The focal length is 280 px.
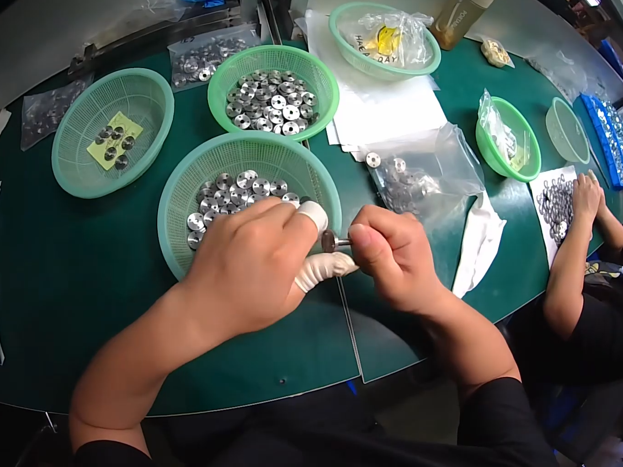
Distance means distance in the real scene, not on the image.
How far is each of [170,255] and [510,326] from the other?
0.709 metres

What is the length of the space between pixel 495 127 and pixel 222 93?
424 millimetres

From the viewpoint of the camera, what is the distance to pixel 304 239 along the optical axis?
0.618 feet

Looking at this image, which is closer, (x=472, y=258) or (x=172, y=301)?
(x=172, y=301)

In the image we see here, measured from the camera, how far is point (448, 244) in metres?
0.381

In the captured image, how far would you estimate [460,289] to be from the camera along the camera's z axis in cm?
36.3

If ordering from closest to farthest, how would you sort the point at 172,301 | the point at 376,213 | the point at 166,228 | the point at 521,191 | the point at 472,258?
the point at 172,301 < the point at 376,213 < the point at 166,228 < the point at 472,258 < the point at 521,191

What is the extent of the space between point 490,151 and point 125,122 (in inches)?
22.53

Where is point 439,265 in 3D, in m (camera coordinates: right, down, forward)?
(0.183, 0.047, 0.372)

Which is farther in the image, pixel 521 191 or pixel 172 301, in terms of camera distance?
pixel 521 191

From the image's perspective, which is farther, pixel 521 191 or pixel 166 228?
pixel 521 191

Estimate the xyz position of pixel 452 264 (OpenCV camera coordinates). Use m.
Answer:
(0.208, 0.047, 0.376)

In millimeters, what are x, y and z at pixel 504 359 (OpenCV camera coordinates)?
(251, 165, 273)

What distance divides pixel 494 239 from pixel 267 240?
15.27 inches

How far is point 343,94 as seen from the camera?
1.273 ft

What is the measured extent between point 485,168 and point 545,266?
239 mm

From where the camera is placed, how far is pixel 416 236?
224mm

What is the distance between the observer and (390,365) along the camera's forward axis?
333 millimetres

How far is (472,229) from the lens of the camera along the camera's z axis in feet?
1.254

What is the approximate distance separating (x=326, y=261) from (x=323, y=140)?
0.225m

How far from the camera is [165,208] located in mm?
262

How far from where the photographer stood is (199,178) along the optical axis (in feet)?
1.004

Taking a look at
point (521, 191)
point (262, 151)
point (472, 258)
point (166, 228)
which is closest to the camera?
point (166, 228)
